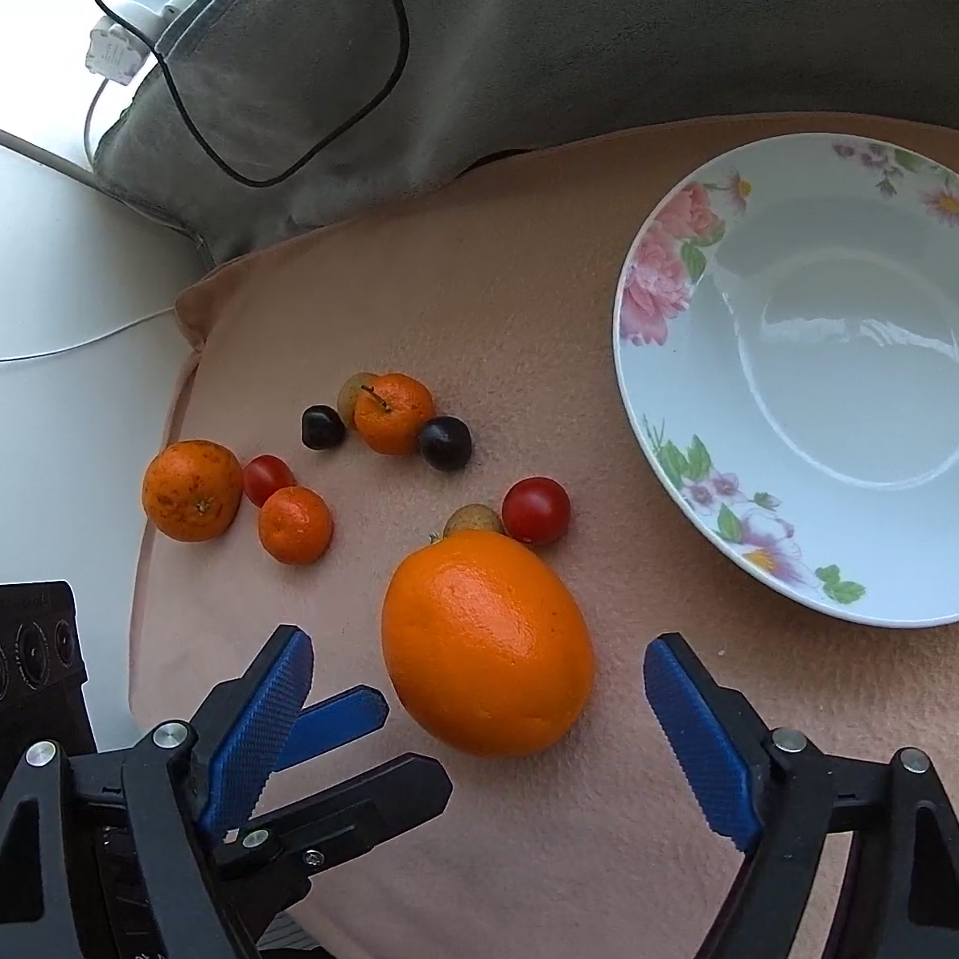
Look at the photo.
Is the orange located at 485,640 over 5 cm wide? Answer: Yes
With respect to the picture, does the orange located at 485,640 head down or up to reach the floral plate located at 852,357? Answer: up
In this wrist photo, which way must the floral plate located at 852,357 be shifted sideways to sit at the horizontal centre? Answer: left
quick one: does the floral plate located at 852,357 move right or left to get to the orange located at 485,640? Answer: left
